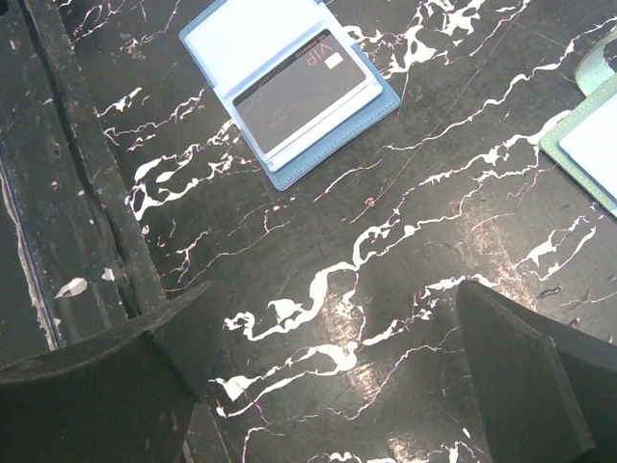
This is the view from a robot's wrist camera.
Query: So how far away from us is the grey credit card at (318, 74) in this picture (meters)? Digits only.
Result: 0.285
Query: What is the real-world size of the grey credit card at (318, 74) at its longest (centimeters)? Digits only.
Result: 8.5
